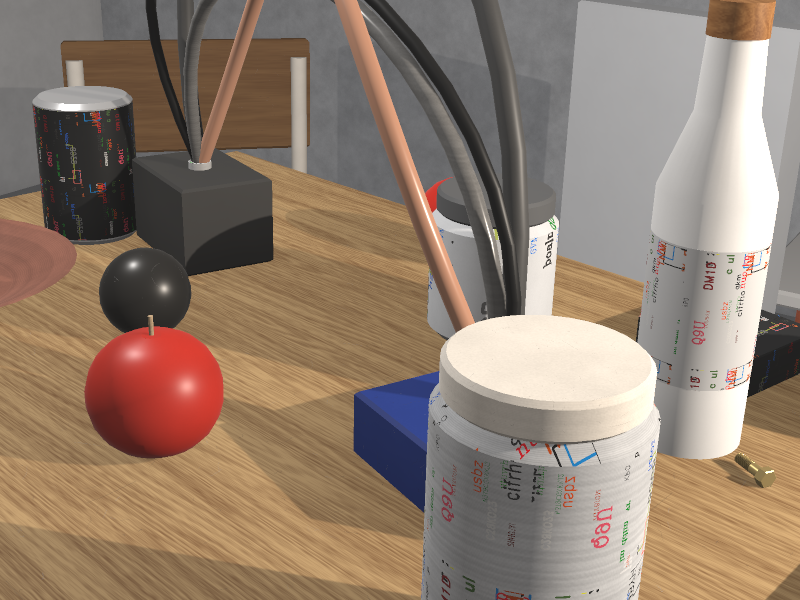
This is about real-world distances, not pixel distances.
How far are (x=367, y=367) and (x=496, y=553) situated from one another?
1.056ft

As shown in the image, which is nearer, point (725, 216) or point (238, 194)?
point (725, 216)

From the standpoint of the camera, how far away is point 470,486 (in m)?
0.363

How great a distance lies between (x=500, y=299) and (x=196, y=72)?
14.05 inches

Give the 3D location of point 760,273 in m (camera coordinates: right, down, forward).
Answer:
(0.179, -0.013, 0.558)

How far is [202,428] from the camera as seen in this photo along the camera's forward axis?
0.560m

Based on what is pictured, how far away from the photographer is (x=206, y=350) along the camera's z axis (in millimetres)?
571

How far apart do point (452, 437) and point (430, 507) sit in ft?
0.121

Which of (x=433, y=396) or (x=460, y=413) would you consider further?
(x=433, y=396)

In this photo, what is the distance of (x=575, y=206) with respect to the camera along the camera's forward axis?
6.721 feet

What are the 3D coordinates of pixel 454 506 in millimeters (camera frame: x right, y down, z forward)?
(18, 68, 371)

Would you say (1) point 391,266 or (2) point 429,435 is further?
(1) point 391,266

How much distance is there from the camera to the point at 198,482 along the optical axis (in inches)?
21.84

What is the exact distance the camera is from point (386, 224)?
0.934m

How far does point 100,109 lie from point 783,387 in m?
0.516

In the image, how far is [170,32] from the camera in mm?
3954

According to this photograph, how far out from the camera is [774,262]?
1832 mm

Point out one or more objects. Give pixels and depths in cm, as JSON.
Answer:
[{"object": "bottle", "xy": [712, 242], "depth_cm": 54.3}, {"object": "jar", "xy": [539, 462], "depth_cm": 34.9}]
